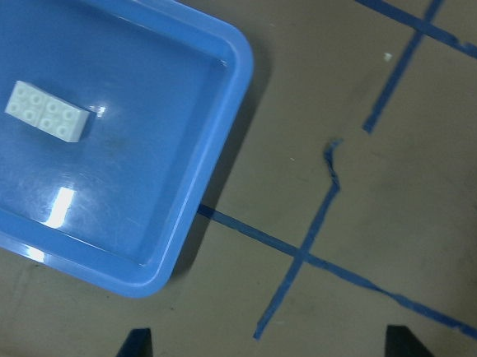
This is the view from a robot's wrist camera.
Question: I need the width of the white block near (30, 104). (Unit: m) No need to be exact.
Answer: 0.03 meters

